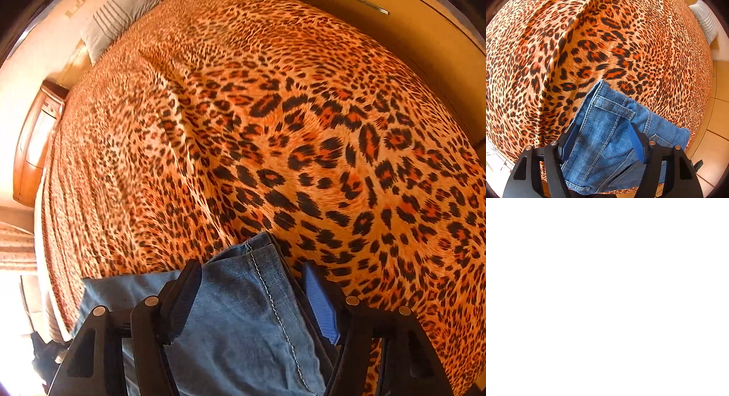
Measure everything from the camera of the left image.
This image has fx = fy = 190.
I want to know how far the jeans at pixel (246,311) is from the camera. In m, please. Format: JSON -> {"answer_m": 0.119}
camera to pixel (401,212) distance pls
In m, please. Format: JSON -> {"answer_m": 0.104}
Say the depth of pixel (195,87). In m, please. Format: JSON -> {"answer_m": 0.190}
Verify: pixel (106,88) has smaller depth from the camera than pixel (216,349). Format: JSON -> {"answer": false}
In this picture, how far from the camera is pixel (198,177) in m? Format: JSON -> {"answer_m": 0.162}
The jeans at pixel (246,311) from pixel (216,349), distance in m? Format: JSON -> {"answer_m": 0.051}
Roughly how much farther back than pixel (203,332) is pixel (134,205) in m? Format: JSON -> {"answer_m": 0.070}
